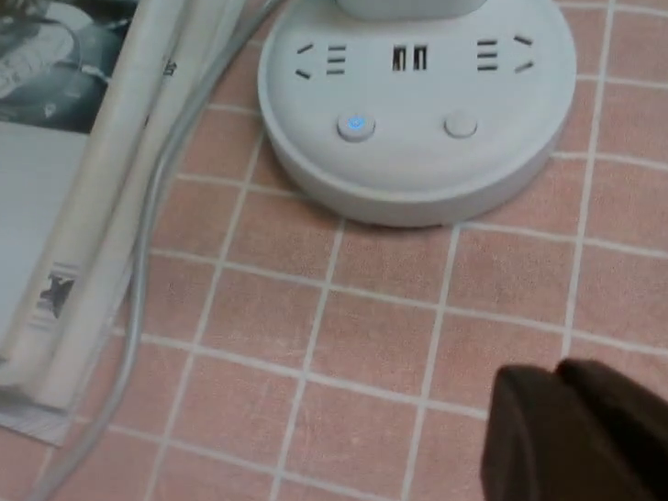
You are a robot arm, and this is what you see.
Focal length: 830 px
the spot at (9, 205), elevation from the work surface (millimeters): 39
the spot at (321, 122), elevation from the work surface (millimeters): 32
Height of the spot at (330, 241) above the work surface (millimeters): 0
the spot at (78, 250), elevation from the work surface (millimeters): 26
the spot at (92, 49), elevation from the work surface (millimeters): 42
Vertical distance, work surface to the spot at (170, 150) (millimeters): 16
